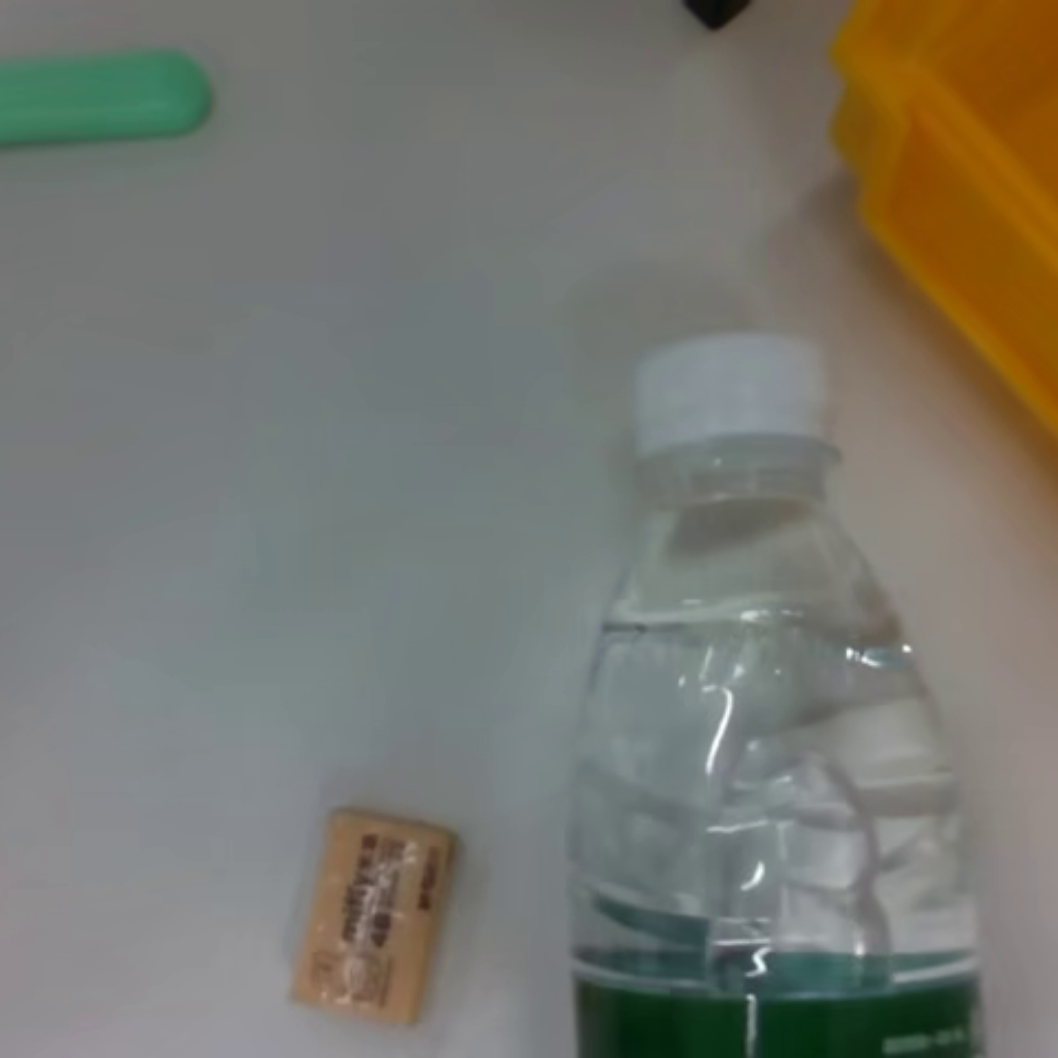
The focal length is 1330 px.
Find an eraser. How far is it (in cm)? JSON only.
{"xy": [384, 876], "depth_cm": 22.7}
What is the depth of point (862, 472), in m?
0.246
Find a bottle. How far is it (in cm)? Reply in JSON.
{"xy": [774, 909], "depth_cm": 18.6}
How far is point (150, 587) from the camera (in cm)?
25.0
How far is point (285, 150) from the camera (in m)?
0.265
